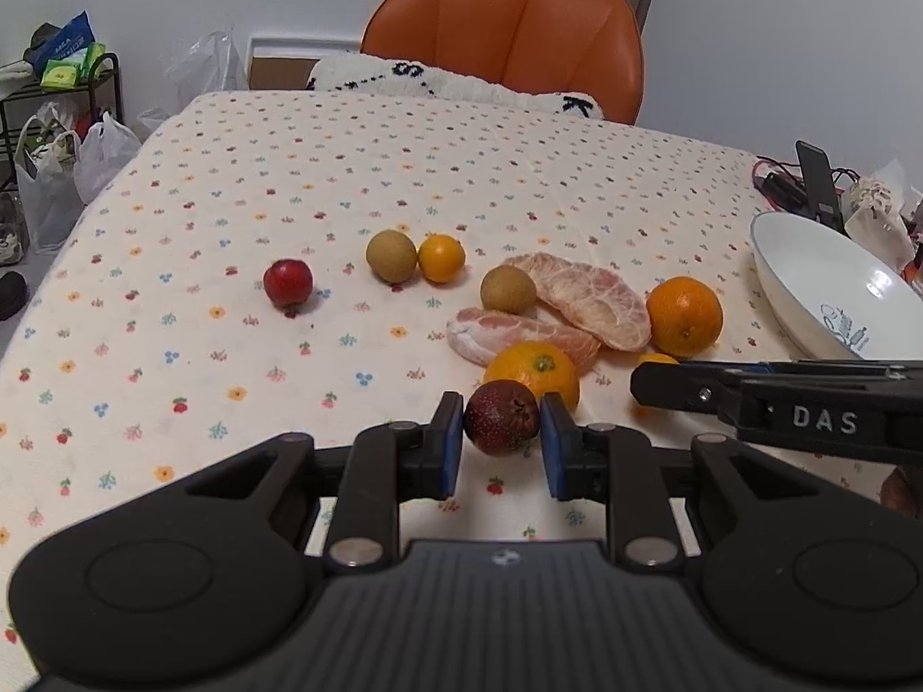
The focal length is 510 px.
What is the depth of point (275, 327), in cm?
21.4
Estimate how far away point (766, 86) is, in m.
1.144
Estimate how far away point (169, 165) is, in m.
0.299
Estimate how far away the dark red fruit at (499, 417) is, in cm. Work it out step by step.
Actual span ~ 2.3 cm
Edges: (473, 443), (529, 390)
Span in the image = sqrt((529 - 473)**2 + (443 - 390)**2) = 77 px
Depth = focal length * actual span / span in the image = 510 * 2.3 / 77 = 15.2 cm
